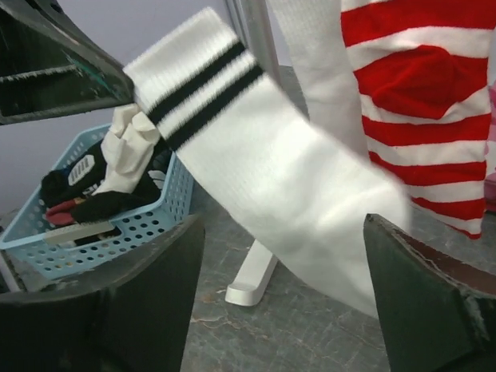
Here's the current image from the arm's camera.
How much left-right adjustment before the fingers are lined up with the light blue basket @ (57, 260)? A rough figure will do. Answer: 11 inches left
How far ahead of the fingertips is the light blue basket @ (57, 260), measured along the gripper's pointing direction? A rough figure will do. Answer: 4 inches
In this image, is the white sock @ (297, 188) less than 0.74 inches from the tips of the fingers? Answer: no
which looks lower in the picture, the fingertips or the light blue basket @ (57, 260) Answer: the light blue basket @ (57, 260)
